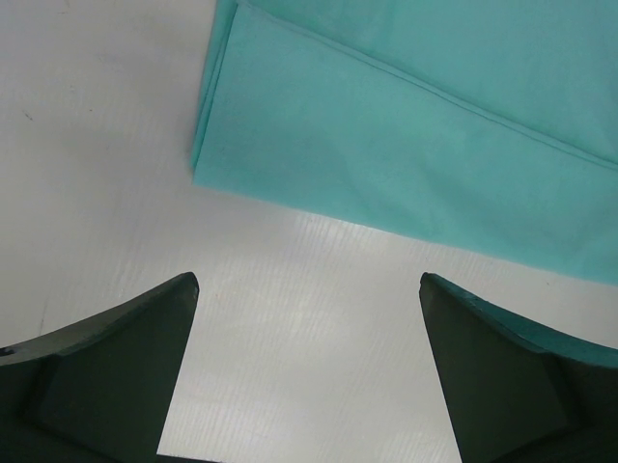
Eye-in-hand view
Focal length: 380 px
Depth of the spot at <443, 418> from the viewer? Roughly 13.5 inches
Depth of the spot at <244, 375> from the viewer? Roughly 11.6 inches
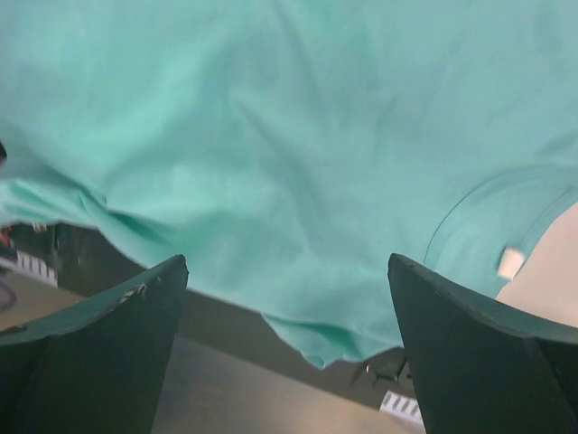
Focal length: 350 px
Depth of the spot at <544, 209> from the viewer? Roughly 11.7 inches
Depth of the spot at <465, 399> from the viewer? Roughly 3.4 inches
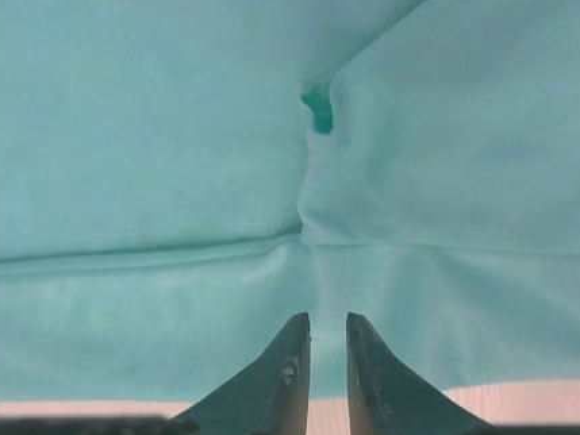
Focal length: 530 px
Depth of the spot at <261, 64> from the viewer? Roughly 9.8 inches
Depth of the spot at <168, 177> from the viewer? Roughly 11.4 inches
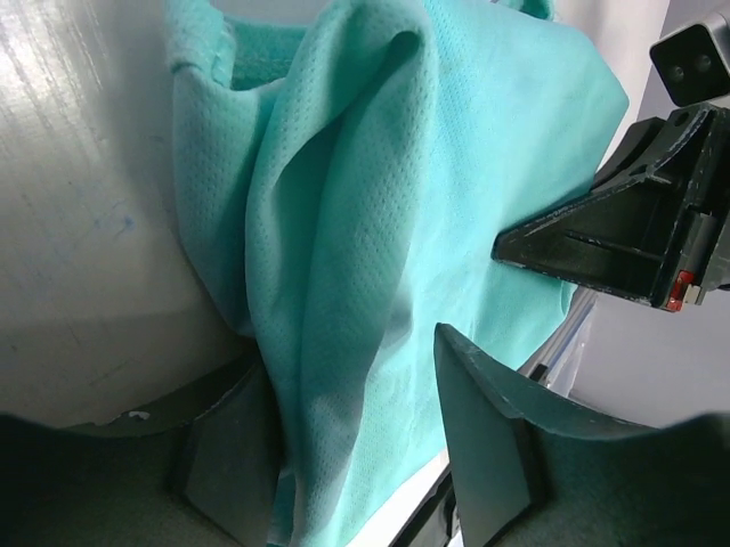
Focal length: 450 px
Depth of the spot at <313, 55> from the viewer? Roughly 3.3 inches
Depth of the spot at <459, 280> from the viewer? Roughly 7.3 inches
